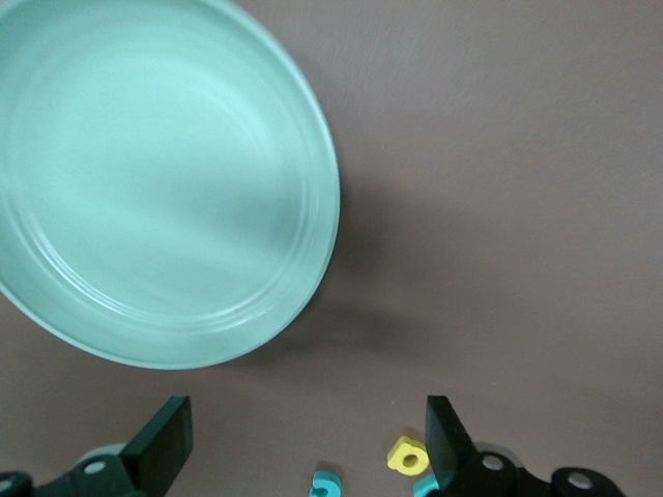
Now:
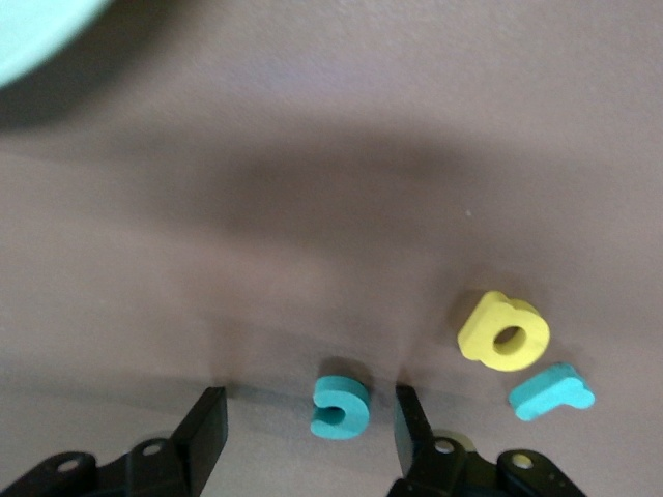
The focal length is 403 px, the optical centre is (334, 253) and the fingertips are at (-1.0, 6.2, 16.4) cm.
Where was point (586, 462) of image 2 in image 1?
out of view
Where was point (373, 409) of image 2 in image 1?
[342, 490]
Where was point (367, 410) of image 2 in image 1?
[339, 491]
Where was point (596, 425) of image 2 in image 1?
out of view
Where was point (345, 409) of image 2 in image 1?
[328, 490]
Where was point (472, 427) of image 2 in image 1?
out of view
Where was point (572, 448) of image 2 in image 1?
out of view
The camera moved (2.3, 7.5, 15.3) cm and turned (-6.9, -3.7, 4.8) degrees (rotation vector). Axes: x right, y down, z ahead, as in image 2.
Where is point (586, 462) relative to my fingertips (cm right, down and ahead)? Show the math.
Match in image 1: out of view, so can't triangulate
Depth by eye ~ 15.8 cm
Right of the camera ~ 10.0 cm
Down from the camera ~ 8.3 cm
Offset = (right, down, depth) - fingertips = (10.0, 8.3, 15.8) - (-1.0, 6.2, 16.4) = (11.0, 2.1, -0.6) cm
Between the fingers? no
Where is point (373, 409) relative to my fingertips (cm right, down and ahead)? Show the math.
Match in image 1: (342, 490)
Lens distortion: small, but there's too little parallax to triangulate reliably
Depth by eye ~ 15.3 cm
Right of the camera = (x - centre x) * depth / focal length = (373 - 334) * 15.3 / 403 = 1.5 cm
Down from the camera = (y - centre y) * depth / focal length = (409 - 253) * 15.3 / 403 = 5.9 cm
Offset = (right, down, depth) - fingertips = (1.5, 5.9, 15.3) - (-1.0, 6.2, 16.4) = (2.5, -0.3, -1.1) cm
Between the fingers? maybe
